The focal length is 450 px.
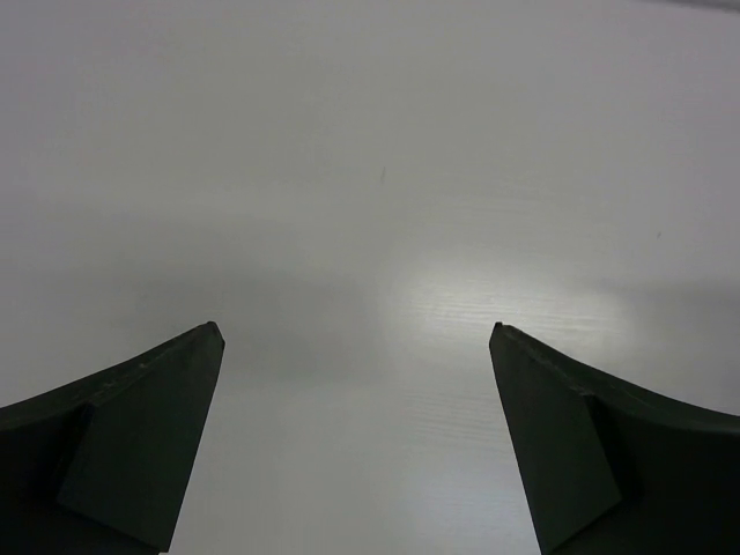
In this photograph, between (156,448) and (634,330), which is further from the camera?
(634,330)

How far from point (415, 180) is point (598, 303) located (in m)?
0.18

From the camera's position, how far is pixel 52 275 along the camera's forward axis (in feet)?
1.15

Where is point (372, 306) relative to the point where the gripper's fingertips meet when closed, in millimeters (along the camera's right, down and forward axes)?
(6, 4, 213)

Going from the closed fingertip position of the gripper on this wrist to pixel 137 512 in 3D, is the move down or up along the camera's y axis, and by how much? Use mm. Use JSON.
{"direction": "down", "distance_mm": 33}

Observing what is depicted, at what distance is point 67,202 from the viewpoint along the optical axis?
0.35 m

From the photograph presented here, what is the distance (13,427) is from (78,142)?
36.1cm

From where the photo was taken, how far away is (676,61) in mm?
377

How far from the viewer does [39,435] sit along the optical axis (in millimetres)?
71

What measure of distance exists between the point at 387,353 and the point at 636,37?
335 millimetres

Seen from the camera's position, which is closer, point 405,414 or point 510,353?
point 510,353

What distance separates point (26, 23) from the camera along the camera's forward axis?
35.3cm

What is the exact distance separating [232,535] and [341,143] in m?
0.32

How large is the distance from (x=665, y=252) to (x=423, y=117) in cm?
23.0

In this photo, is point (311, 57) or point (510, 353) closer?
point (510, 353)

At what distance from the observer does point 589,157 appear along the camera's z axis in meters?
0.37

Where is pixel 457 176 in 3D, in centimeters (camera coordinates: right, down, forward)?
(6.7, -8.3, 36.7)

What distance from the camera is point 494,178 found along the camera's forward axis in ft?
1.21

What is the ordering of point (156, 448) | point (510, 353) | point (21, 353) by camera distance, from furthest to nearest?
point (21, 353) > point (510, 353) > point (156, 448)

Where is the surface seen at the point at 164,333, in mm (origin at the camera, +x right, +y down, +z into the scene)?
(-165, 43, 354)

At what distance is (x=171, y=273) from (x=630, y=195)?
1.242 feet

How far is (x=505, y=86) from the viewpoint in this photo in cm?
37.0

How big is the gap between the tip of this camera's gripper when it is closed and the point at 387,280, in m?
0.21

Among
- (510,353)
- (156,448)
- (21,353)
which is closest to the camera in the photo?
(156,448)

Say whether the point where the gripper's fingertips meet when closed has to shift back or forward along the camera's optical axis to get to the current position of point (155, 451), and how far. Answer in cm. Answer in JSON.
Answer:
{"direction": "back", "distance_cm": 4.3}

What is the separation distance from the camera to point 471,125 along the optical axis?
369 mm

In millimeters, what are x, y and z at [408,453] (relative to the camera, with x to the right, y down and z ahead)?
(27, 141, 362)
